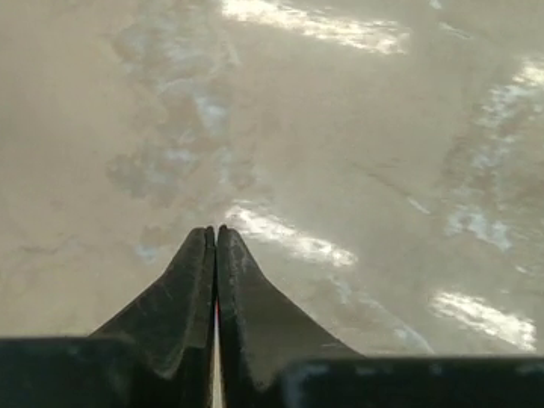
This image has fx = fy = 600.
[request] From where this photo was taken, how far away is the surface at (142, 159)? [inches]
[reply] 14.9 inches
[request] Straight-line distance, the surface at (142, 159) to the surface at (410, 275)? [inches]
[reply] 7.1 inches
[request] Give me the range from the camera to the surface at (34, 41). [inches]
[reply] 16.4 inches
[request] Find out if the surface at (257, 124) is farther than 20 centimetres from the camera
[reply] yep
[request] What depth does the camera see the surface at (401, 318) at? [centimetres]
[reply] 30.9 centimetres
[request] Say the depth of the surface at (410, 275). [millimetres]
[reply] 305 millimetres
